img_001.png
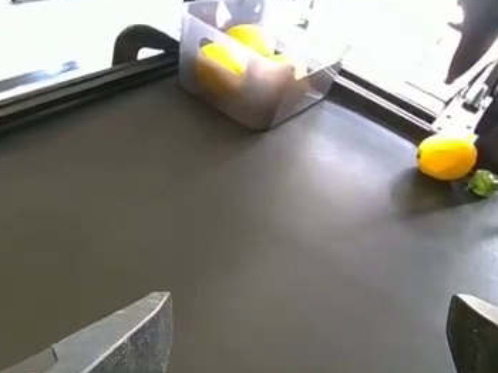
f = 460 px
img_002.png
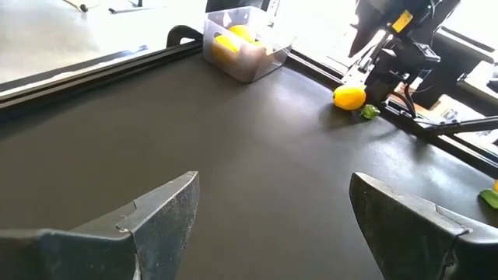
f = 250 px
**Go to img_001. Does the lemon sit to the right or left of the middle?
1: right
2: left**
1

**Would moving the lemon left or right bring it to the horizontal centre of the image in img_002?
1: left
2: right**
1

